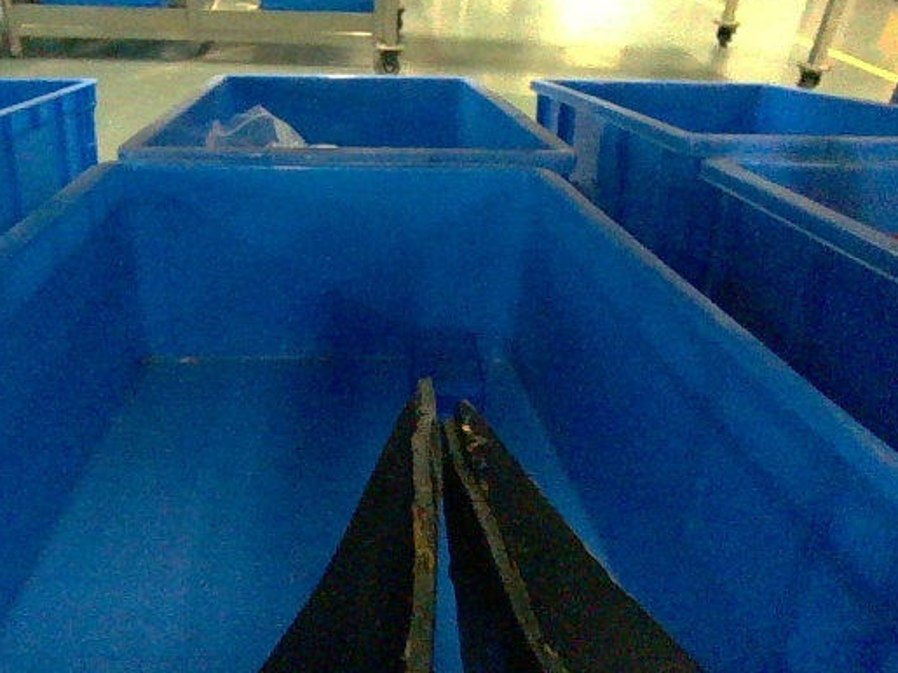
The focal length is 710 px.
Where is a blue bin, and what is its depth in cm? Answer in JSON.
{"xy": [483, 128], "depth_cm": 80.9}
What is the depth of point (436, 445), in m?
0.088
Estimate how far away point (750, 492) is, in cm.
24.5
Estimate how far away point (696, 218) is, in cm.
54.8
